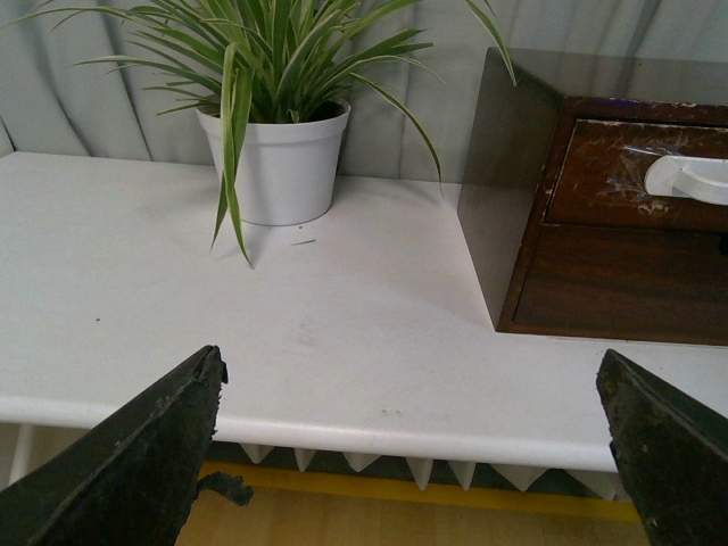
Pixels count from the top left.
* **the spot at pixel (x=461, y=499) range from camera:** 104.4 centimeters
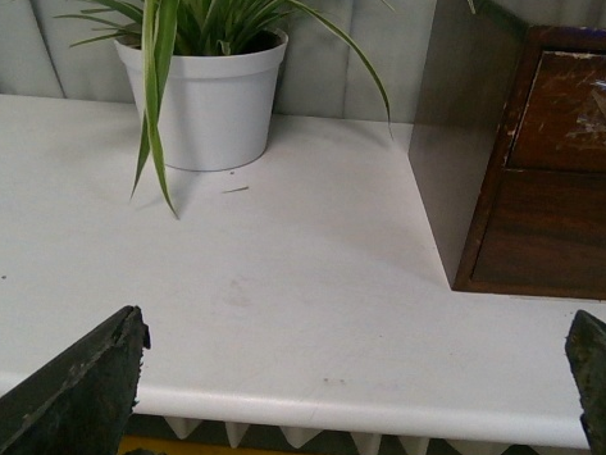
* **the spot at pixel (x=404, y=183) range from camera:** 56.7 centimeters
